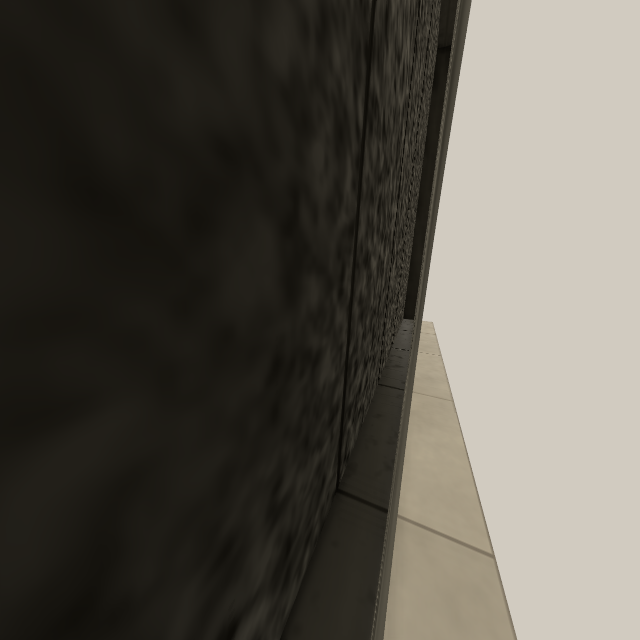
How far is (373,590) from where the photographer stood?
1.267 feet

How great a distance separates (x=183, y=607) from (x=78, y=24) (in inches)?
12.12

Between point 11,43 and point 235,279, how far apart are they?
0.11 metres

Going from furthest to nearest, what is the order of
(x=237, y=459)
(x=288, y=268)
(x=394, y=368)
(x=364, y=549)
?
(x=394, y=368)
(x=364, y=549)
(x=288, y=268)
(x=237, y=459)

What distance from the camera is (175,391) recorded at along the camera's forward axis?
131 mm

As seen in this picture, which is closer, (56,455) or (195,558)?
(56,455)

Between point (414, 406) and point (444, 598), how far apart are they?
0.59 metres

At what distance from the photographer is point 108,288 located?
9.6cm

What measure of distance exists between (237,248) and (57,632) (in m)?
0.20

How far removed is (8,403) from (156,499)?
0.09m

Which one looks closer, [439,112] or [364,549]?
[364,549]

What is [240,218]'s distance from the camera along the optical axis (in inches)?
6.28

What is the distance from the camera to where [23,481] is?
81mm

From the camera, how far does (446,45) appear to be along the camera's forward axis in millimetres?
2128

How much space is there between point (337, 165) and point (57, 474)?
36.5cm

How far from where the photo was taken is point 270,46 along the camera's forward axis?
0.17 m

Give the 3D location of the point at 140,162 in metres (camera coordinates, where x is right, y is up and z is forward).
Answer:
(-0.079, 0.069, 0.101)

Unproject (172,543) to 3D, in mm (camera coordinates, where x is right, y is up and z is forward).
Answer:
(-91, -138, 142)

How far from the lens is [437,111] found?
2.25m

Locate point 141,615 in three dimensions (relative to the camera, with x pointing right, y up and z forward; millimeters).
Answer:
(-100, -166, 129)

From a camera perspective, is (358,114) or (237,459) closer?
(237,459)

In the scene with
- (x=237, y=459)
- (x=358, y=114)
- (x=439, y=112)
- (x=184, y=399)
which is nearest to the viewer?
(x=184, y=399)

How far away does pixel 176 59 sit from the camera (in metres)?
0.11
